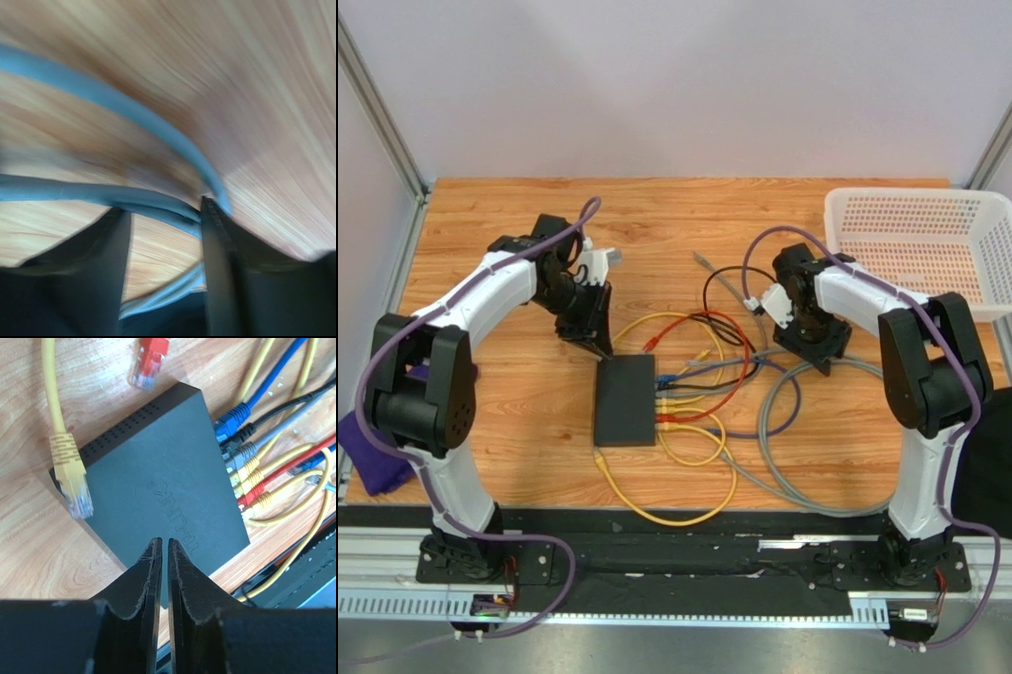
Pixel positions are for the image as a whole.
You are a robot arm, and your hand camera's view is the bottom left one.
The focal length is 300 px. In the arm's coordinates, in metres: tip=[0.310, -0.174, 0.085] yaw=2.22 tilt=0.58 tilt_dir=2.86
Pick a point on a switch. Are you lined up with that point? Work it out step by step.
Switch: pixel (158, 485)
Spot straight below the gripper: (125, 500)
Offset right in the picture ≈ 0.022 m
Offset up in the picture ≈ 0.006 m
Picture right, in the arm's axes = (cos(yaw), sin(yaw)) = (cos(2.22), sin(2.22)) = (-0.605, 0.797)
Picture up, in the arm's axes = (-sin(yaw), cos(yaw)) = (-0.797, -0.605)
Move = offset right × picture right + offset up × picture up = 0.022 × (-0.605, 0.797) + 0.006 × (-0.797, -0.605) = (-0.018, 0.014) m
Target = tip + move = (0.310, -0.174) + (-0.018, 0.014) = (0.292, -0.160) m
Distance to move = √((-0.018)² + 0.014²) = 0.023 m
Lined up (within 0.02 m)? 0.023 ≥ 0.02, so no
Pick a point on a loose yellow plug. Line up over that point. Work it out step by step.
Loose yellow plug: pixel (74, 482)
Spot straight below the gripper: (125, 500)
Offset right in the picture ≈ -0.032 m
Offset up in the picture ≈ 0.026 m
Picture right, in the arm's axes = (cos(yaw), sin(yaw)) = (cos(2.22), sin(2.22)) = (-0.605, 0.797)
Picture up, in the arm's axes = (-sin(yaw), cos(yaw)) = (-0.797, -0.605)
Move = offset right × picture right + offset up × picture up = -0.032 × (-0.605, 0.797) + 0.026 × (-0.797, -0.605) = (-0.001, -0.041) m
Target = tip + move = (0.310, -0.174) + (-0.001, -0.041) = (0.309, -0.215) m
Distance to move = √((-0.001)² + (-0.041)²) = 0.041 m
Lined up before moving (within 0.02 m)? 0.041 ≥ 0.02, so no
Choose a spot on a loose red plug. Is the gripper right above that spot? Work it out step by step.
Loose red plug: pixel (151, 366)
Spot straight below the gripper: (125, 500)
Offset right in the picture ≈ 0.027 m
Offset up in the picture ≈ 0.074 m
Picture right, in the arm's axes = (cos(yaw), sin(yaw)) = (cos(2.22), sin(2.22)) = (-0.605, 0.797)
Picture up, in the arm's axes = (-sin(yaw), cos(yaw)) = (-0.797, -0.605)
Move = offset right × picture right + offset up × picture up = 0.027 × (-0.605, 0.797) + 0.074 × (-0.797, -0.605) = (-0.075, -0.023) m
Target = tip + move = (0.310, -0.174) + (-0.075, -0.023) = (0.235, -0.197) m
Distance to move = √((-0.075)² + (-0.023)²) = 0.078 m
Lined up (within 0.02 m)? 0.078 ≥ 0.02, so no
